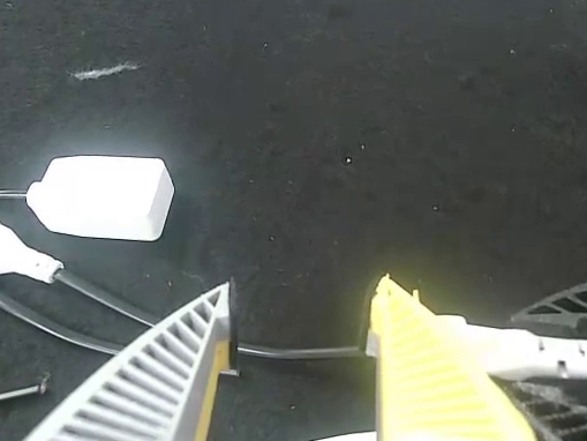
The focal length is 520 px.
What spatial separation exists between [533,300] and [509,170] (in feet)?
0.21

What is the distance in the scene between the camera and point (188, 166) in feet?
0.77

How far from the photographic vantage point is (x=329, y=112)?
25.8 cm

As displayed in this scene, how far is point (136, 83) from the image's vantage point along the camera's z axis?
0.26m

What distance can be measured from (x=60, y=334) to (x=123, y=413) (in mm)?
122

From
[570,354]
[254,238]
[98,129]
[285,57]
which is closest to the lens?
[570,354]

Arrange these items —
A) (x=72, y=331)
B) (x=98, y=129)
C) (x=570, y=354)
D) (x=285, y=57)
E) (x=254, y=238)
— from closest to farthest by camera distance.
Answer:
1. (x=570, y=354)
2. (x=72, y=331)
3. (x=254, y=238)
4. (x=98, y=129)
5. (x=285, y=57)

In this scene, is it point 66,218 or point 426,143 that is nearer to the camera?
point 66,218

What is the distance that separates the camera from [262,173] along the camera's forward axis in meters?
0.23

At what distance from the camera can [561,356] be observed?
11.7 cm

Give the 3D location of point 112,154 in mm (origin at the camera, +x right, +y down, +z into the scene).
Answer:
(-82, -30, 236)

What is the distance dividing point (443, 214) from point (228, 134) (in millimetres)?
105

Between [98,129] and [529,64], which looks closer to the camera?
[98,129]

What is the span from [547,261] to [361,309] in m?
0.08

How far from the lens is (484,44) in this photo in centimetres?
29.1

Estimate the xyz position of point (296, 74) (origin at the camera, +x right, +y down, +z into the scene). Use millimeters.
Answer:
(2, -76, 272)

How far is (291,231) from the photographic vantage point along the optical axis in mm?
219

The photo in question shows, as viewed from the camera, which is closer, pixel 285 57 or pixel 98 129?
pixel 98 129

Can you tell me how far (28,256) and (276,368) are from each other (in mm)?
100

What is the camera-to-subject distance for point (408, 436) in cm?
7.7

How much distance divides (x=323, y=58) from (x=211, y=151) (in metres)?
0.09

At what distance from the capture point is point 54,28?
11.02 inches

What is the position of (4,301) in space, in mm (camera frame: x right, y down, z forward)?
(-106, 30, 193)
